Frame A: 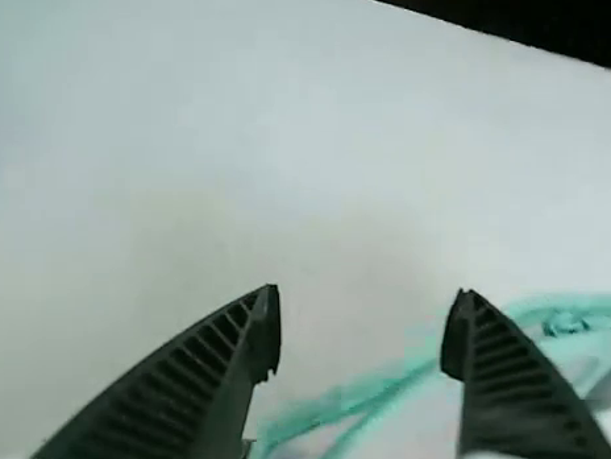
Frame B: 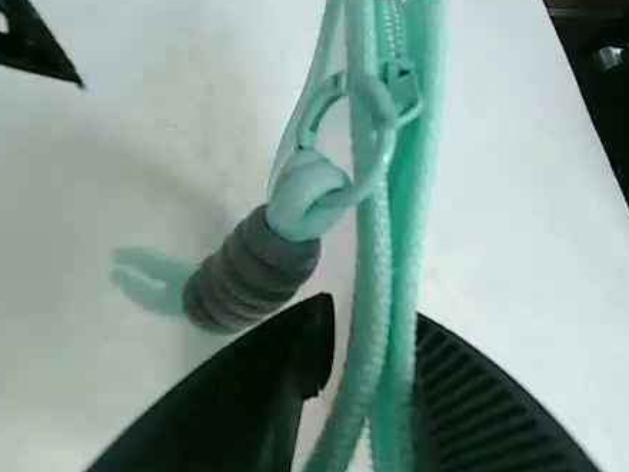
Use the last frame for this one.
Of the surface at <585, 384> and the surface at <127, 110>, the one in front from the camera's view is the surface at <127, 110>.
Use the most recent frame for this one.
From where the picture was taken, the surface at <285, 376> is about 11.3 cm away.
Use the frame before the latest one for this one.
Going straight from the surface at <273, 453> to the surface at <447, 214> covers 18.9 cm.
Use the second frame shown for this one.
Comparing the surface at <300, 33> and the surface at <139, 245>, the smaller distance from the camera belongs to the surface at <139, 245>.
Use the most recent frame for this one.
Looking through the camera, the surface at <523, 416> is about 9.8 cm away.
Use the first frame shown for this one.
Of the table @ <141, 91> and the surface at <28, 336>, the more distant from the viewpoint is the table @ <141, 91>.
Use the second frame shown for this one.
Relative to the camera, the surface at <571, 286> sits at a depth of 44.0 cm.
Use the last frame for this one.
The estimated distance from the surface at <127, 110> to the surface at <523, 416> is 27.0 cm.
